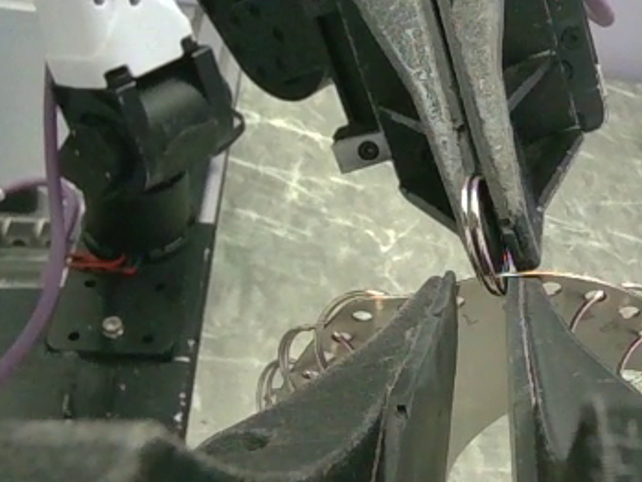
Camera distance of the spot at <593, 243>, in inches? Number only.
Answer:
24.1
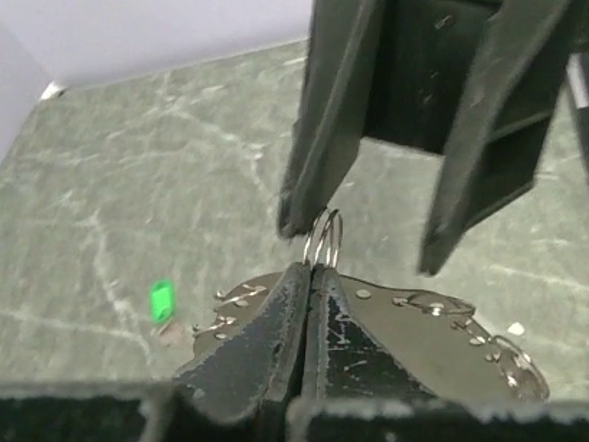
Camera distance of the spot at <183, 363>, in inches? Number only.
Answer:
21.2
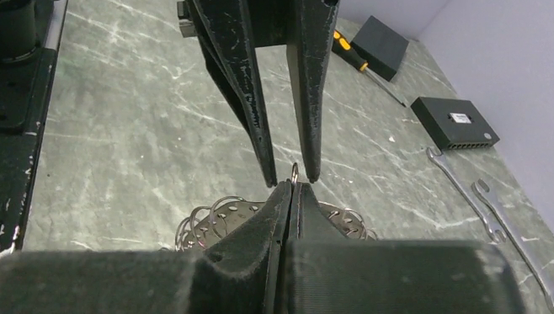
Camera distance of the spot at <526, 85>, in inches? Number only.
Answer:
24.5
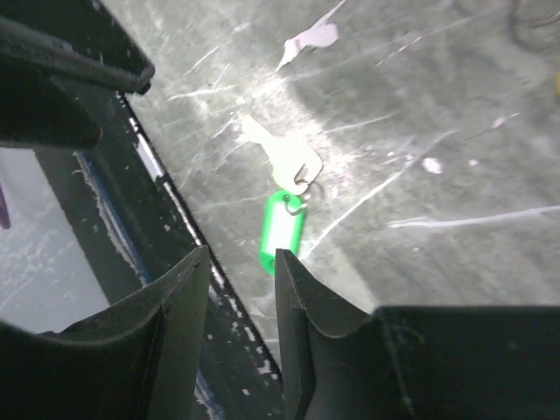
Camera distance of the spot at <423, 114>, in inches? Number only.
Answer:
6.5
